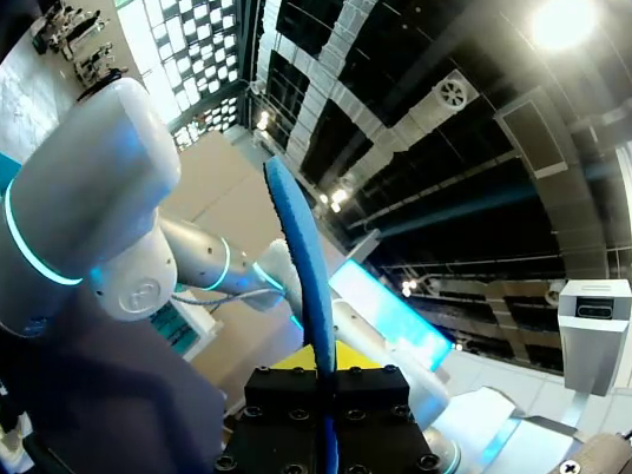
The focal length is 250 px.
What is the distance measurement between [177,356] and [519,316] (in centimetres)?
724.2

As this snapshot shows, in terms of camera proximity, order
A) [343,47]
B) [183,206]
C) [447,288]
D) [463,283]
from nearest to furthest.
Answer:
[183,206], [343,47], [463,283], [447,288]

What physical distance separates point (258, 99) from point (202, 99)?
202.3 cm

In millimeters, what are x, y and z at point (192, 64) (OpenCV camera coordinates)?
(-3516, -4844, 5116)

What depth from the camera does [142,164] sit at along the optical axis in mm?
111

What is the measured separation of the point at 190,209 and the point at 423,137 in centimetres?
457.7

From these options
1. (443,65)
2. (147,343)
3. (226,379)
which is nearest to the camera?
(147,343)

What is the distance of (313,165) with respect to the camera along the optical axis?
818.8cm

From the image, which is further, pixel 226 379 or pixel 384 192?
pixel 384 192

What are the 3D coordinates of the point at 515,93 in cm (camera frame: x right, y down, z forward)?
(318.4, -240.2, 255.8)

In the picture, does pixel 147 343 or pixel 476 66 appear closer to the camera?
pixel 147 343

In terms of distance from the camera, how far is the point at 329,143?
6973mm

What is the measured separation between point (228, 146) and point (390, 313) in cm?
216.7

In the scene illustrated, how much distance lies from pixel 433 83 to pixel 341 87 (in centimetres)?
220.1

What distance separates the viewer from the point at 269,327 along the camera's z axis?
1.928m

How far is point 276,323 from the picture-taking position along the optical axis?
76.50 inches

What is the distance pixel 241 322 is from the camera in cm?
190.3

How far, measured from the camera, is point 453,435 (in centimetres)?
33.0

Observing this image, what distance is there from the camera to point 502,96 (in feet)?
9.112

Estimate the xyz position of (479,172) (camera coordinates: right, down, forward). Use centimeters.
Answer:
(322.2, -132.1, 408.6)

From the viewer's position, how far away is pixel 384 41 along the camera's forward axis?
11.640 feet

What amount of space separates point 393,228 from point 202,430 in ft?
22.954

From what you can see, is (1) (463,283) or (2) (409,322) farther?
(1) (463,283)
